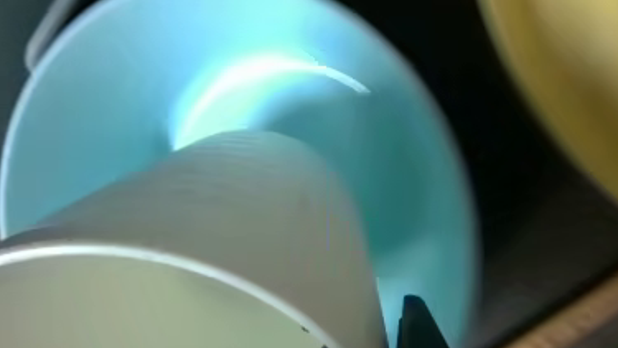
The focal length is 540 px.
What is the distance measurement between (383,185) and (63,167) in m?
0.085

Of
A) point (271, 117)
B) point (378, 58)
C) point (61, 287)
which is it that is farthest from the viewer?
point (271, 117)

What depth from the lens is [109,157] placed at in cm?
15.8

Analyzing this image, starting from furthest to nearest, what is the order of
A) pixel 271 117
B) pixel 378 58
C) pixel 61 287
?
pixel 271 117 → pixel 378 58 → pixel 61 287

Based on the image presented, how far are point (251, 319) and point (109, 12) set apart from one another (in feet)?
0.263

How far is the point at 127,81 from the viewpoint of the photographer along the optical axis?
0.488ft

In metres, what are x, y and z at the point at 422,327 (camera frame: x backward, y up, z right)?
(-0.079, -0.023, 0.017)

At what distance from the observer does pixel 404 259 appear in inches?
5.85

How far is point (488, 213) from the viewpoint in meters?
0.145

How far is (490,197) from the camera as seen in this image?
0.145m

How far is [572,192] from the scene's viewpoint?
13.6 cm

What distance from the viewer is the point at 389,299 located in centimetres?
14.9

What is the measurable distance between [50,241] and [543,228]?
11.8 centimetres

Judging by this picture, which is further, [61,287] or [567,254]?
[567,254]

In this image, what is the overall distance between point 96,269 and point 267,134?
0.055 metres

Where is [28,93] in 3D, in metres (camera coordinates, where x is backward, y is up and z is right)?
(-0.136, 0.020, -0.066)

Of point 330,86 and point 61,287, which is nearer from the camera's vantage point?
point 61,287

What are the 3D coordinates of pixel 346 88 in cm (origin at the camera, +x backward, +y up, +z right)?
(-14.7, 2.4, 1.1)

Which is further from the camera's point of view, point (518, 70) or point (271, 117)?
point (271, 117)

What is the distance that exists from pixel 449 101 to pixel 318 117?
1.45 inches

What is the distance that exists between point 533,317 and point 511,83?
66mm

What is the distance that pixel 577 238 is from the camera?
13.8 cm

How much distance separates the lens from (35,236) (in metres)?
0.079
